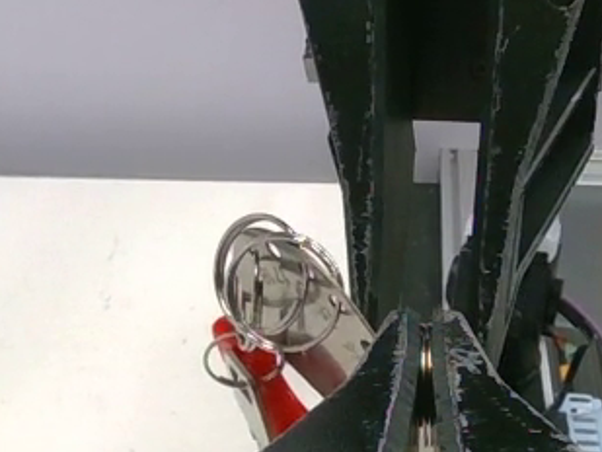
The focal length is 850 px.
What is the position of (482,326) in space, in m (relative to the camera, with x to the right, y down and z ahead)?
(0.035, 0.019, 0.160)

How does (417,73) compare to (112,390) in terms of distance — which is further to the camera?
(112,390)

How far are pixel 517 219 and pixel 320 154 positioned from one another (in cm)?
76.2

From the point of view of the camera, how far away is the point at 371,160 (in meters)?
0.162

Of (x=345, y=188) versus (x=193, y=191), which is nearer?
(x=345, y=188)

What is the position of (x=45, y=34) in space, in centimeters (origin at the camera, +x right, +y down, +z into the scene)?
(-23.9, -18.4, 85.9)

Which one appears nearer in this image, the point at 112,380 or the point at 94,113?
the point at 112,380

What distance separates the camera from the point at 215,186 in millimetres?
893

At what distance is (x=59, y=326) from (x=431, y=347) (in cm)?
67.8

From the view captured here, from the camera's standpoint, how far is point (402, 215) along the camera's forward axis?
0.181 meters

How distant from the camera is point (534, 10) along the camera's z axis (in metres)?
0.149

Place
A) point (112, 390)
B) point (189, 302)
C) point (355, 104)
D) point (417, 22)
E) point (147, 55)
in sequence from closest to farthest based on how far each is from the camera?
point (355, 104)
point (417, 22)
point (112, 390)
point (189, 302)
point (147, 55)

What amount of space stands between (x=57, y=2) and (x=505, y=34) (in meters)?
0.755

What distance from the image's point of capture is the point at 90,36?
856 mm

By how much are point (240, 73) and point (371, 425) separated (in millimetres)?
795

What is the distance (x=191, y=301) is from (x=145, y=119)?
0.235 metres

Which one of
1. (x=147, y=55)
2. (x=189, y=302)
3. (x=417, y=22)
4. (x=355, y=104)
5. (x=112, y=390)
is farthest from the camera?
(x=147, y=55)

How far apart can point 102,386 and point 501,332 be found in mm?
585

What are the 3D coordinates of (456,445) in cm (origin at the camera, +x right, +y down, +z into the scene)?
(1.6, 2.3, 8.6)

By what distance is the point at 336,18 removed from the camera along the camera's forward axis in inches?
6.29

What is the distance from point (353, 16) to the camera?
15.9 cm

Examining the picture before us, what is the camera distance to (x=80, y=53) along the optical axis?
2.854ft

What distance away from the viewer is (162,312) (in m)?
0.762
